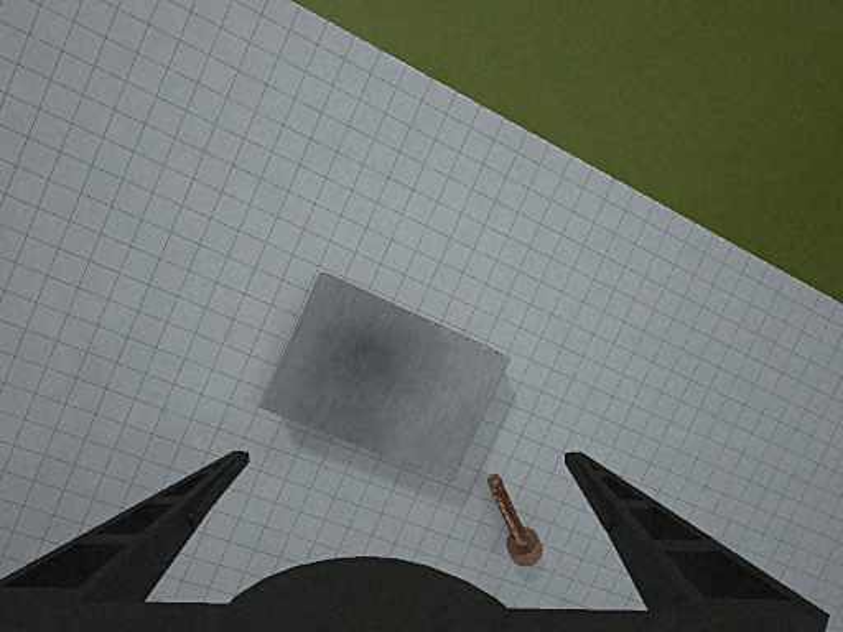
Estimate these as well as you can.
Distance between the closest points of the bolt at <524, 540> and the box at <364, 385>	3.0 centimeters
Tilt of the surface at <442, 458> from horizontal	0°
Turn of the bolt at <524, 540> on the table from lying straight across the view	65°
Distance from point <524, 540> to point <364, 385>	16.1 centimeters
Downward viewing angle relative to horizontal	82°
